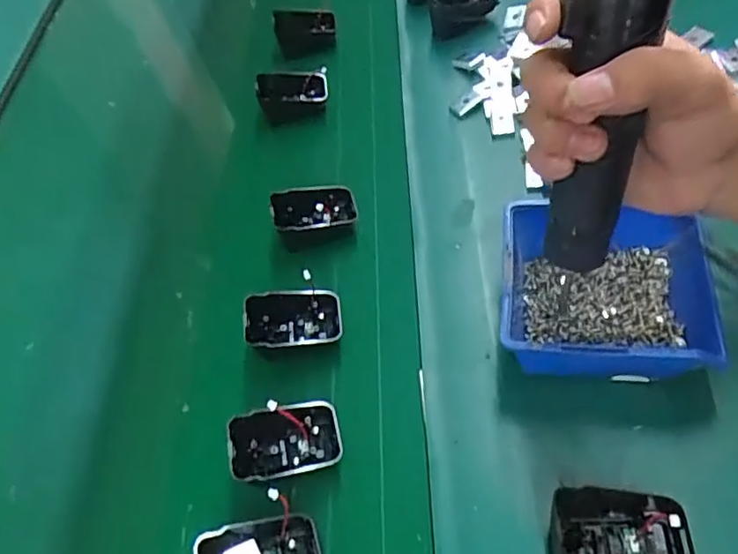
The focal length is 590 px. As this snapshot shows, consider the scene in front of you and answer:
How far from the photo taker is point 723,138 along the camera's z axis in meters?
0.255

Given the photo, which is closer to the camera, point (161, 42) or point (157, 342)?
point (161, 42)

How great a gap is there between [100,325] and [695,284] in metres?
1.503

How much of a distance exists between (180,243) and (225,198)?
0.189m

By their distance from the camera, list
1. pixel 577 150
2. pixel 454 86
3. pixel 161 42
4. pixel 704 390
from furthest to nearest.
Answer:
pixel 161 42, pixel 454 86, pixel 704 390, pixel 577 150

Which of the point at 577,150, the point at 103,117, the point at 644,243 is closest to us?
the point at 577,150

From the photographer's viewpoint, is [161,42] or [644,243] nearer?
[644,243]

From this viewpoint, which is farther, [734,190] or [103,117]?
[103,117]

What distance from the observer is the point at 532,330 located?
1.294 ft

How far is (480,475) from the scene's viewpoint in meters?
0.360

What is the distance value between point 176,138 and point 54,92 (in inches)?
11.74

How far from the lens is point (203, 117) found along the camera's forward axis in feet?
4.920

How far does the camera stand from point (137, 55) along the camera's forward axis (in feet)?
4.492

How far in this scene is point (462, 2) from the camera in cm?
59.8

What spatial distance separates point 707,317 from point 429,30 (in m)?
0.411

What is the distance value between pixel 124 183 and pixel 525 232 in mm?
1448

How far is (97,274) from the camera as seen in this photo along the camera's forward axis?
1636 millimetres

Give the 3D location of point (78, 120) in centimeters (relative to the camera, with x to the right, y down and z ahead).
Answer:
(-71.7, -38.6, 144.7)

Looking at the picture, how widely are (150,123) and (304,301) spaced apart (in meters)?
1.262

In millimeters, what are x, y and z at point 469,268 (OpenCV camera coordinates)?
(76, -6, 445)

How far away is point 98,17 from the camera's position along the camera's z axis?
4.204ft

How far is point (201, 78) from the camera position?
1.393 meters

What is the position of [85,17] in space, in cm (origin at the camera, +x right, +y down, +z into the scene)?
(-61.8, -56.5, 127.7)
